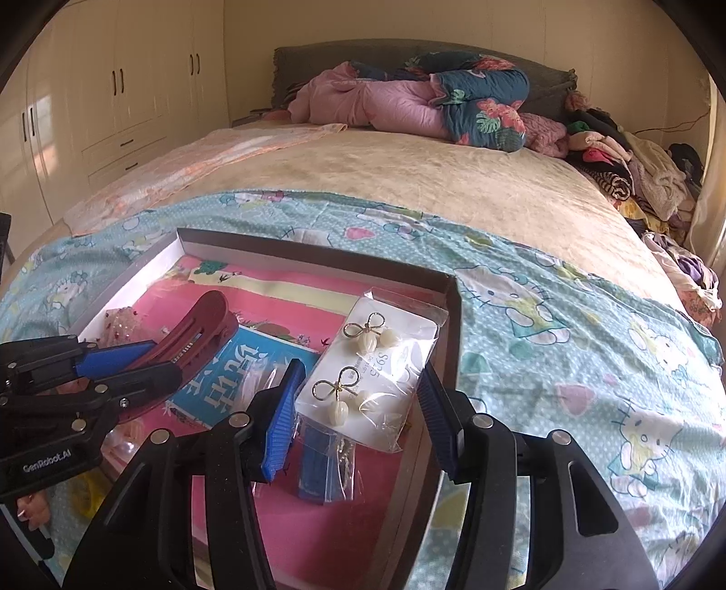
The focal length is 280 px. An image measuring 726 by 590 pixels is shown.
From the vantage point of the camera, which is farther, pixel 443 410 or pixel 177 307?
pixel 177 307

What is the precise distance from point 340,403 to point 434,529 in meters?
0.097

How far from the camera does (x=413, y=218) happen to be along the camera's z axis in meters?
0.346

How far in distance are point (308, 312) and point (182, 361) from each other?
113mm

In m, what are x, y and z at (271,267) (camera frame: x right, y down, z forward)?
(-0.085, -0.028, 0.255)

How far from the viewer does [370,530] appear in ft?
0.354

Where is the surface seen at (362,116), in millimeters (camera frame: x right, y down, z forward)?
(7, -736, 961)

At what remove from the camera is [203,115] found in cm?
188.2

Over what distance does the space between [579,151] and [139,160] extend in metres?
2.964

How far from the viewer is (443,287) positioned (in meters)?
0.213

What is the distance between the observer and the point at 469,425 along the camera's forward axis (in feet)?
0.241

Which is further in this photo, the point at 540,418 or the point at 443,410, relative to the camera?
the point at 540,418

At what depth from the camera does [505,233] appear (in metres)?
0.349

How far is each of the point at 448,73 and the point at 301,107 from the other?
31.15 inches

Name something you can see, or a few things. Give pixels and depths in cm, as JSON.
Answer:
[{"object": "bagged earring card", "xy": [376, 377], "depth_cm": 10.3}, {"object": "bed", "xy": [568, 318], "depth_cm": 21.8}]

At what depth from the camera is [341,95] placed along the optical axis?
998 mm

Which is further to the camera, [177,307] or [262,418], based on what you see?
[177,307]

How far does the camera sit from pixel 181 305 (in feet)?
0.736
